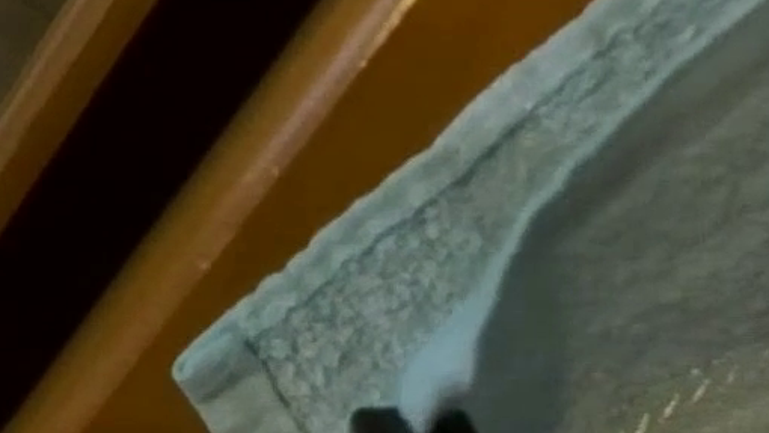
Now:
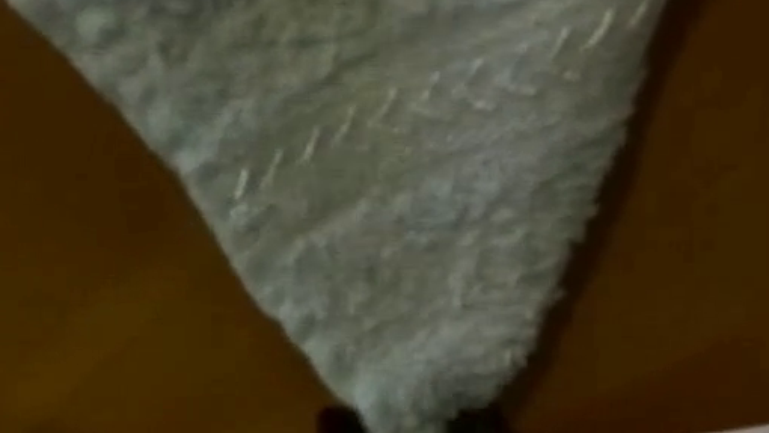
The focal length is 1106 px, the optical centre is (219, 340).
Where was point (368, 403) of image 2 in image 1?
moved
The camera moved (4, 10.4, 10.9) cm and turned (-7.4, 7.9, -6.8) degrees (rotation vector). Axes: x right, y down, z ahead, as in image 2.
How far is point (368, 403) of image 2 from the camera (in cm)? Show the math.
Same point in image 1: it moved, so can't triangulate
Depth by eye ≈ 15.8 cm
